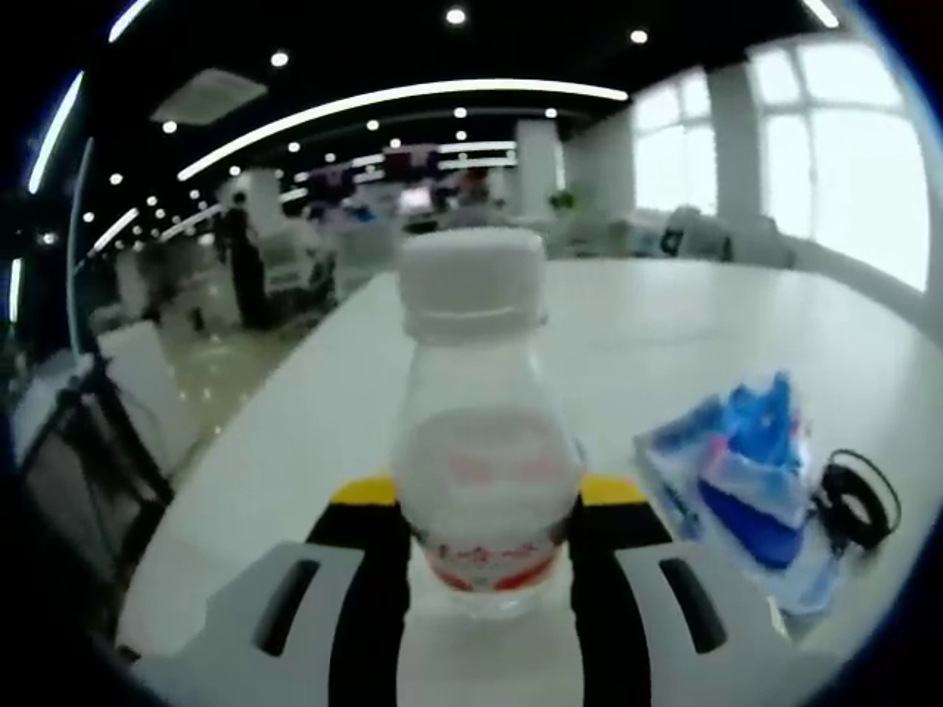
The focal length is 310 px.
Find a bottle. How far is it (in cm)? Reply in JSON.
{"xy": [486, 460], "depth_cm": 6.8}
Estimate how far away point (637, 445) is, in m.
0.208
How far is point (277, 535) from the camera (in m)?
0.155
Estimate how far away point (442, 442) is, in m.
0.069
